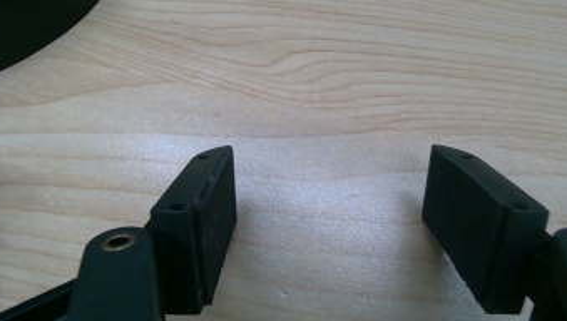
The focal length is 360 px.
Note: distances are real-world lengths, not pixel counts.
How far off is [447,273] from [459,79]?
72 millimetres

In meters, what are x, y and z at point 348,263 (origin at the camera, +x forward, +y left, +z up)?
(0.100, -0.018, -0.029)

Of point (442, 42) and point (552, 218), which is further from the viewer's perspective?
point (442, 42)

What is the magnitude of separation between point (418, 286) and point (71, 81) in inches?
5.44

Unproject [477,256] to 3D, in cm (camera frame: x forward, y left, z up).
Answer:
(7.2, -4.0, -2.0)

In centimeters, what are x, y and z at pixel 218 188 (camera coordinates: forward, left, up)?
(8.0, 1.4, -0.6)

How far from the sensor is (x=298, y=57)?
0.455ft

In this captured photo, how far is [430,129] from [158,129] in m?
0.09

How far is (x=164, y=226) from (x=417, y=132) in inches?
3.48

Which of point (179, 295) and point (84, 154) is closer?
point (179, 295)

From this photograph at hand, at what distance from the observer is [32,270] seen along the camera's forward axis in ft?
0.34

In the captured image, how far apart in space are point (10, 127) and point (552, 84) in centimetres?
19.4

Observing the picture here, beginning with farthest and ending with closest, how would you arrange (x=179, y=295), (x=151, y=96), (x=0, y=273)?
(x=151, y=96) > (x=0, y=273) > (x=179, y=295)

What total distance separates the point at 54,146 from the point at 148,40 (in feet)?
0.17

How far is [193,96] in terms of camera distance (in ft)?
0.43

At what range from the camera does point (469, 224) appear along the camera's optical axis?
0.246ft

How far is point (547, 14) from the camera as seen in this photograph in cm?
14.6

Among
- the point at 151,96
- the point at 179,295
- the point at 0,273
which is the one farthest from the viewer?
the point at 151,96

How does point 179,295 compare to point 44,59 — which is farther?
point 44,59

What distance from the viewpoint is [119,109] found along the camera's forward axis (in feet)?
0.43

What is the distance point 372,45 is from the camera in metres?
0.14

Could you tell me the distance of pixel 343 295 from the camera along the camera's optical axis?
3.80 inches

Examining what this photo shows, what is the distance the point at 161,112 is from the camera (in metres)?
0.13
